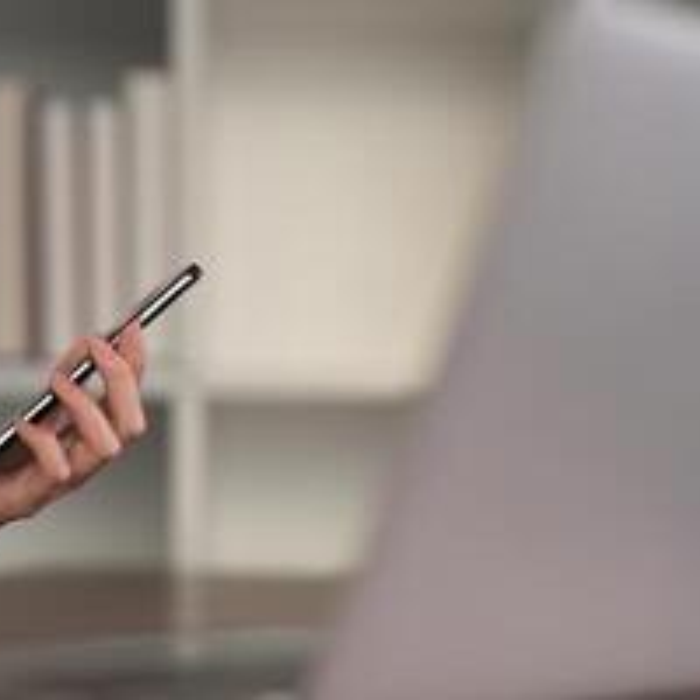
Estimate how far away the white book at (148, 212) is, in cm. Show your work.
Edges: (144, 69), (158, 353)
Real size: about 27.8 cm
Size in pixels = sqrt((158 - 144)^2 + (353 - 69)^2) = 284 px
Focal length: about 2890 px
Distance = focal length * real size / size in pixels = 2890 * 27.8 / 284 = 282.9 cm
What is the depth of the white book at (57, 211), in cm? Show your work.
Edges: (57, 97), (57, 354)
Real size: about 25.4 cm
Size in pixels = 354 - 97 = 257 px
Distance = focal length * real size / size in pixels = 2890 * 25.4 / 257 = 285.6 cm
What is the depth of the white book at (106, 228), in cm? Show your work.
Edges: (100, 97), (105, 329)
Real size: about 22.8 cm
Size in pixels = sqrt((105 - 100)^2 + (329 - 97)^2) = 232 px
Distance = focal length * real size / size in pixels = 2890 * 22.8 / 232 = 284.0 cm
